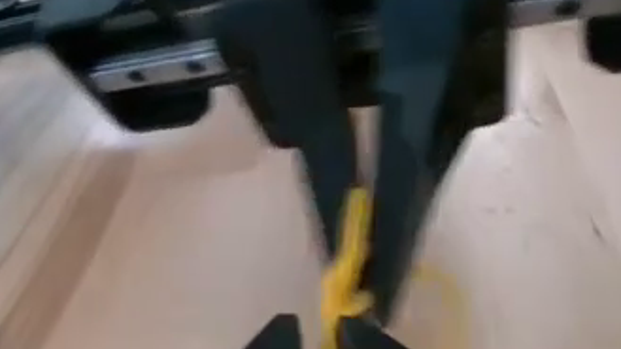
The camera sees the surface at (x=487, y=314) at a depth of 19 cm.
The camera's distance to the surface at (x=144, y=253) comes out to 25 cm.
The surface at (x=414, y=302) and the surface at (x=144, y=253) sit about 12 cm from each other.
From the viewpoint of this photo, the surface at (x=521, y=212) is 23 cm away.
Between the surface at (x=414, y=302) and the surface at (x=410, y=104), the one closer to the camera is the surface at (x=410, y=104).
In camera coordinates, the surface at (x=459, y=180) has a depth of 25 cm.
